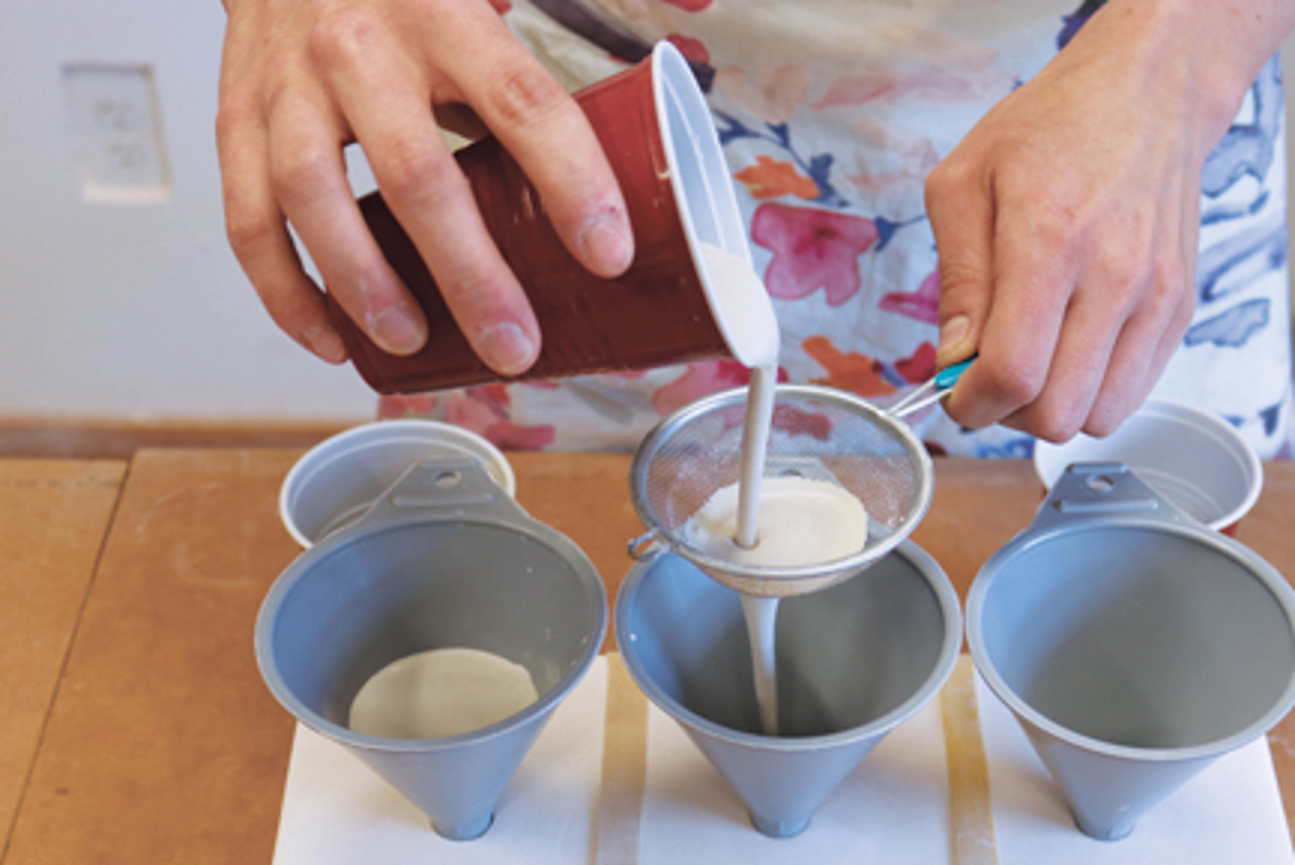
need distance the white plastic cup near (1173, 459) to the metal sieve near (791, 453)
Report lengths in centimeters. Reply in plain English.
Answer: The real-world distance between the white plastic cup near (1173, 459) and the metal sieve near (791, 453) is approximately 18cm.
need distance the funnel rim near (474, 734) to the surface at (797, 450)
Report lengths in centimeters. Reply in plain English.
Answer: The real-world distance between the funnel rim near (474, 734) and the surface at (797, 450) is approximately 13cm.
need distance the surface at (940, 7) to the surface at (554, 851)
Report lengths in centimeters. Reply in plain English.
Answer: The real-world distance between the surface at (940, 7) and the surface at (554, 851) is approximately 32cm.
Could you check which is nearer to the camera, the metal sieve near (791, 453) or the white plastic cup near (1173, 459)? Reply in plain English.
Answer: Between the metal sieve near (791, 453) and the white plastic cup near (1173, 459), the one more in the foreground is the metal sieve.
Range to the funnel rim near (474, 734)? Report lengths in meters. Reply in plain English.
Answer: The range from the camera to the funnel rim near (474, 734) is 0.55m.
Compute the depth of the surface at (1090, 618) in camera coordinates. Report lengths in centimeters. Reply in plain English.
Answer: The surface at (1090, 618) lies at roughly 63cm from the camera.
